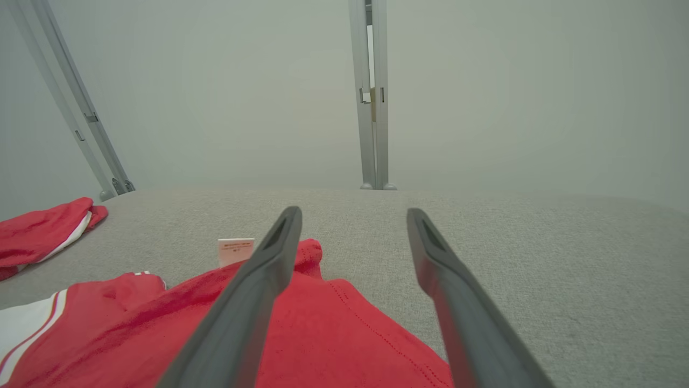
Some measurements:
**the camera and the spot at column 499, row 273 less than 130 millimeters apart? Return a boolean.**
False

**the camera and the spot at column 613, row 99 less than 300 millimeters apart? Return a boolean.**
False

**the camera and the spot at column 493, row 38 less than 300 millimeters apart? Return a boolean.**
False

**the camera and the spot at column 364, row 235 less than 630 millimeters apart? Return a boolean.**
True

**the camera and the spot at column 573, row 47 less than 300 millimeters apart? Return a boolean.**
False

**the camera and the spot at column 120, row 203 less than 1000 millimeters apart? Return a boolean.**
True

